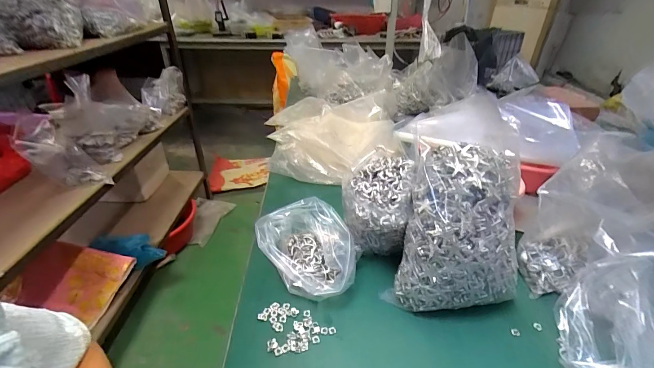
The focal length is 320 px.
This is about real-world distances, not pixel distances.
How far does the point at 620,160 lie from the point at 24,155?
1371 millimetres

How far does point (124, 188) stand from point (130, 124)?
447 millimetres

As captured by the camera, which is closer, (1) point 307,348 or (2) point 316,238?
(1) point 307,348

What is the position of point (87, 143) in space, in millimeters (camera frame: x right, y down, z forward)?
(-762, -128, 1021)

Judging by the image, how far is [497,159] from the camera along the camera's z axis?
407mm

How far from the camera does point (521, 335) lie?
43.5cm

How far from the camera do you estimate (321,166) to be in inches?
28.31

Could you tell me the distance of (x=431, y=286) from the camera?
0.42 meters

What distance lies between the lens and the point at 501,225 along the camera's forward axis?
1.288 ft

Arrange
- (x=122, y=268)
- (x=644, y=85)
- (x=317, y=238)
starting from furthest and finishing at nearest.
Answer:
(x=122, y=268), (x=644, y=85), (x=317, y=238)

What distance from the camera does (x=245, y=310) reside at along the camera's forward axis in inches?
17.92

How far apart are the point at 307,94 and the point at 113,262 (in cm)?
92.7

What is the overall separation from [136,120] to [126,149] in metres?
0.13

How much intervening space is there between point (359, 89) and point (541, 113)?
0.55 m

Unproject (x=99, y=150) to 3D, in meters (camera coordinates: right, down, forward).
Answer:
(-0.740, -0.110, 1.045)

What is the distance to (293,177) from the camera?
74.9 cm

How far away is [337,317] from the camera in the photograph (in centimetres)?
45.8

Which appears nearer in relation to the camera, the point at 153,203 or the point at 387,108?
the point at 387,108

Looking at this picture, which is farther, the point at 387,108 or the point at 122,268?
the point at 122,268

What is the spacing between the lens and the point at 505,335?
435 millimetres

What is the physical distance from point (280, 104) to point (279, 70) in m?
0.35

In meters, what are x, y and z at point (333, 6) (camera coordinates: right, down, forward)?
(0.036, -0.968, 1.753)

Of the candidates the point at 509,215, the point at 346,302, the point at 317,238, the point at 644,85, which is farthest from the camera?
the point at 644,85
